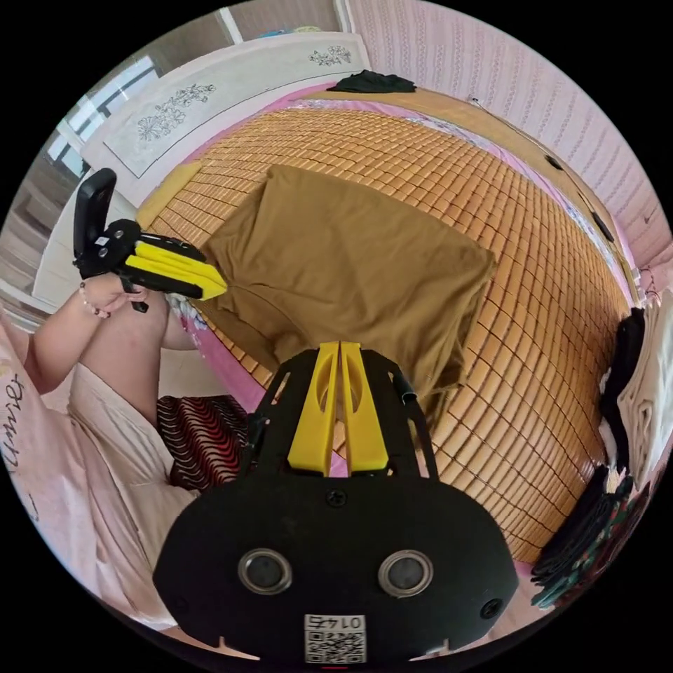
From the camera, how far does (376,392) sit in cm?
8.3

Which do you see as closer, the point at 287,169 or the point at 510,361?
the point at 510,361

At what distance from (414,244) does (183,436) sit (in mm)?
517

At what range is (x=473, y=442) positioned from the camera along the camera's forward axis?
0.196 meters

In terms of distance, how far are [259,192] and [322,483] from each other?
0.477m

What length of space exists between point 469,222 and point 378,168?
0.704 feet

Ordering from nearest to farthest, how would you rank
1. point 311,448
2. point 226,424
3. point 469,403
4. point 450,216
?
point 311,448
point 469,403
point 450,216
point 226,424

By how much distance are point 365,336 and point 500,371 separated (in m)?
0.190

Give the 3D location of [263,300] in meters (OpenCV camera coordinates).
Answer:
(-0.103, -0.062, 0.263)

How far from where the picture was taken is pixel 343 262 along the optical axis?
26.0 cm

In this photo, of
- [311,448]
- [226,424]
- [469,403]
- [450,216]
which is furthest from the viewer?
[226,424]

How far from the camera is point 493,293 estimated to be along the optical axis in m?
0.229

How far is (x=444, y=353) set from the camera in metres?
0.204

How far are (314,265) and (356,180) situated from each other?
0.222m

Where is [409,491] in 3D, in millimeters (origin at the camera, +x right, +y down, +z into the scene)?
(20, 41, 44)

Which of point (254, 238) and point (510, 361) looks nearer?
point (510, 361)

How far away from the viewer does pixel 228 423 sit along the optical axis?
404 mm

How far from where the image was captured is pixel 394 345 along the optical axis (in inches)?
8.97

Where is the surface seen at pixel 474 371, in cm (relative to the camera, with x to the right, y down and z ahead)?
(17.4, 3.5, 21.3)

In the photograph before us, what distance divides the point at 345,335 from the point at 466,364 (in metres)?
0.159

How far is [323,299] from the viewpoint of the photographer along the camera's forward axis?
9.83 inches

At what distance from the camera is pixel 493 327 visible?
0.720ft

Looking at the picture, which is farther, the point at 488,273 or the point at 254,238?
the point at 254,238
